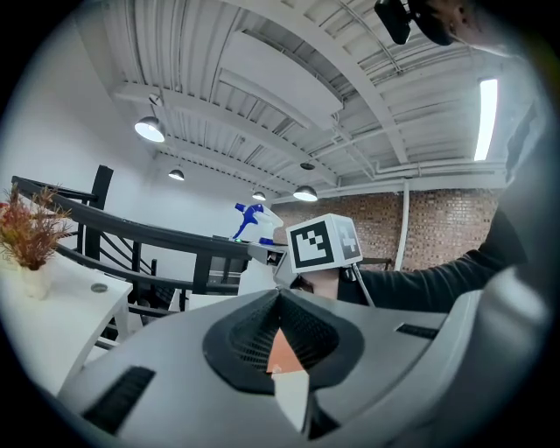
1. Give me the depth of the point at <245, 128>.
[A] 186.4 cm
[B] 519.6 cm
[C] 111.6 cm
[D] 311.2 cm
[D]
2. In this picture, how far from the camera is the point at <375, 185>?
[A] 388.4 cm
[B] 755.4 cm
[A]
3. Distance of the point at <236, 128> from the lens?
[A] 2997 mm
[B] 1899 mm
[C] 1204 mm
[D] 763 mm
[A]
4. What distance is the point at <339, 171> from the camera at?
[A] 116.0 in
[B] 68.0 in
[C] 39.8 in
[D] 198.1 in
[D]
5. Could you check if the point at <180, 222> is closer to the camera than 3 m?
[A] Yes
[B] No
[B]
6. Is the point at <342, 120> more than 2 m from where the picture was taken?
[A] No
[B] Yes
[B]
